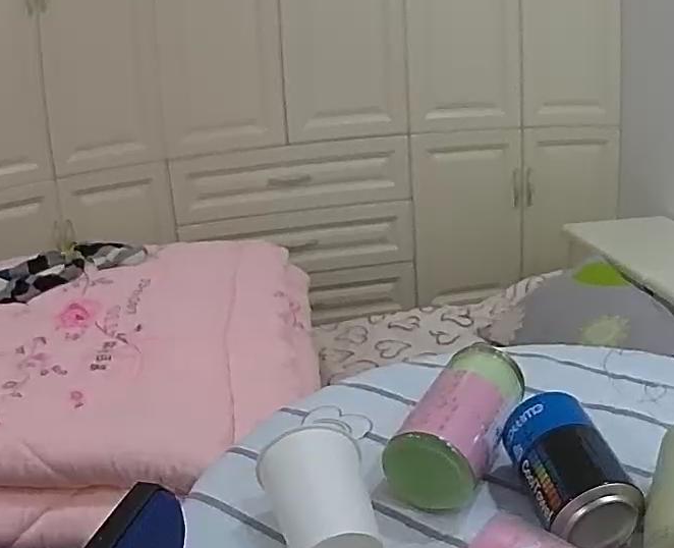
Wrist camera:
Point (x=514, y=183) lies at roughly 2.08 m from the camera.
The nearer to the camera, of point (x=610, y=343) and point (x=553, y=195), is point (x=610, y=343).
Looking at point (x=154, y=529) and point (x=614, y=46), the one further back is point (x=614, y=46).
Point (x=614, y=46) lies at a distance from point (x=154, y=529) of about 2.28 m.
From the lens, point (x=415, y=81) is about 1.95 m away.
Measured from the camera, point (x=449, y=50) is 1.93 m away.
